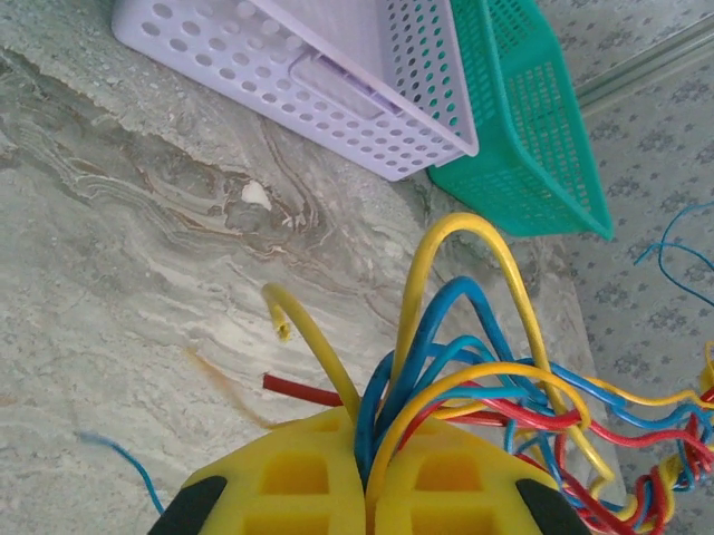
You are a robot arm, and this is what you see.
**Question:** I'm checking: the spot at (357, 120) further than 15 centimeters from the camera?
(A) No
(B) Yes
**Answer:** B

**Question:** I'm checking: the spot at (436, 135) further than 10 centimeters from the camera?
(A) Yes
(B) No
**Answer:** A

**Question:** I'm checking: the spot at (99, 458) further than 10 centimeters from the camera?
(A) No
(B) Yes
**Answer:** B

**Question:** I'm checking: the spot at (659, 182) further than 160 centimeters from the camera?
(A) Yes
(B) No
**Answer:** B

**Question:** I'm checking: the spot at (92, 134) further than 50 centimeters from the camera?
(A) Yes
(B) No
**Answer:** B

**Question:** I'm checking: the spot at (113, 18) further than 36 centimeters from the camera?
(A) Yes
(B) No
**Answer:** B

